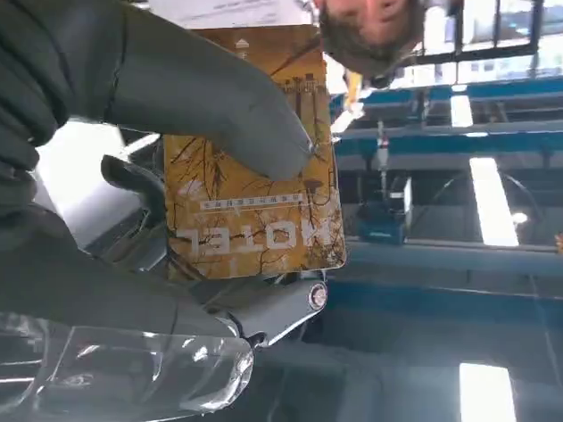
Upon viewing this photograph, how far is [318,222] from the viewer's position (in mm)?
124

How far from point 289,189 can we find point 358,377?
1.676 meters

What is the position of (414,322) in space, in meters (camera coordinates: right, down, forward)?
(0.623, 0.523, 1.774)

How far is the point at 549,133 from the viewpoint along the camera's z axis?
2.264 m

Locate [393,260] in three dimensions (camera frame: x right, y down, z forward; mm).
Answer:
(546, 244, 1861)

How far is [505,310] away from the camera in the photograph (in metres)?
1.576

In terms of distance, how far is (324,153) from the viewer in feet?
0.409

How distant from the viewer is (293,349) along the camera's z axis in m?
1.799

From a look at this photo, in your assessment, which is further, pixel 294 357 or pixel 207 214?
pixel 294 357

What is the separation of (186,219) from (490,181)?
7.682 ft

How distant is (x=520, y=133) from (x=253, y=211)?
2.727 m

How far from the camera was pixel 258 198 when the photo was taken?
12.3cm

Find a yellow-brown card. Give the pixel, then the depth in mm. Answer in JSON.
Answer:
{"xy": [235, 185], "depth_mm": 123}

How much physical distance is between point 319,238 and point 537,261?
1.833 meters

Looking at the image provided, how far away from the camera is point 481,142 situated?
97.91 inches

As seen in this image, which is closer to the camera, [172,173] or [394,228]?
[172,173]

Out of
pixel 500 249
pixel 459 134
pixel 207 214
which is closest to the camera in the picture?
pixel 207 214

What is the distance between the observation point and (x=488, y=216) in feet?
6.169
